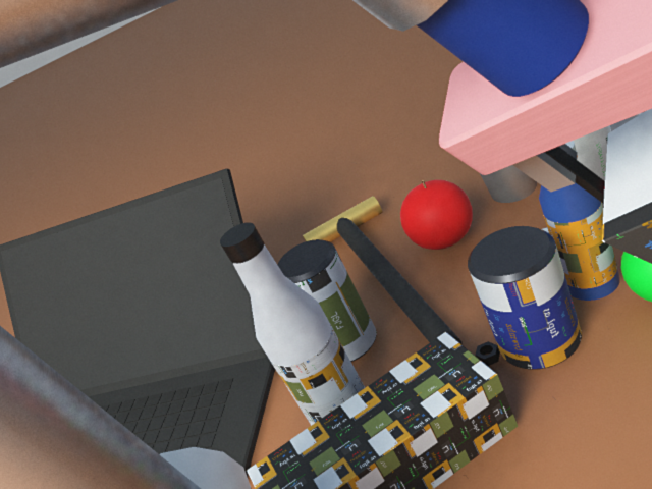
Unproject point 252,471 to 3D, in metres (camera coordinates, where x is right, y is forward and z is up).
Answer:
(-0.060, 0.551, -0.185)

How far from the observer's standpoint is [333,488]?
50.4 cm

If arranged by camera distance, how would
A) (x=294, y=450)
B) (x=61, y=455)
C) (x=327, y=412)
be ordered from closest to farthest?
(x=61, y=455)
(x=294, y=450)
(x=327, y=412)

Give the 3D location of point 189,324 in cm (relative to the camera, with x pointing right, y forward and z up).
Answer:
(-15.8, 78.5, -9.3)

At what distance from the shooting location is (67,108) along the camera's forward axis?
241.1cm

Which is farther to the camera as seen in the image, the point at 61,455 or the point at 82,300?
the point at 82,300

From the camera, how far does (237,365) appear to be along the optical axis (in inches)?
30.07

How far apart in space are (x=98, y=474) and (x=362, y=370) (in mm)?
410

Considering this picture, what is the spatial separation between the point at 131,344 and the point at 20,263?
0.631ft

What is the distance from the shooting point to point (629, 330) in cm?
59.5

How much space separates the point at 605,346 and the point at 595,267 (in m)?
0.07

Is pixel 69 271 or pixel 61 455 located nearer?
pixel 61 455

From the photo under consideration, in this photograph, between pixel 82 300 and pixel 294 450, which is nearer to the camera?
pixel 294 450

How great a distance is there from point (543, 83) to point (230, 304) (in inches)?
20.71

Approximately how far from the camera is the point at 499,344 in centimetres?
61.0

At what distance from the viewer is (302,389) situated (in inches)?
22.57

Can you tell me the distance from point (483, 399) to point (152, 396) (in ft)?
1.35

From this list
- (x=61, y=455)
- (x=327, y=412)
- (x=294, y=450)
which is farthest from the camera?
(x=327, y=412)

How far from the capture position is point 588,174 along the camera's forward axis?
15.70 inches

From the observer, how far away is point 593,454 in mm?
514

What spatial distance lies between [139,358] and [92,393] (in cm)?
8.5

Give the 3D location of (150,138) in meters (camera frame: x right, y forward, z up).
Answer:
(-0.438, 1.681, 0.265)

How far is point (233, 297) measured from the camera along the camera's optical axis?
76.5 cm
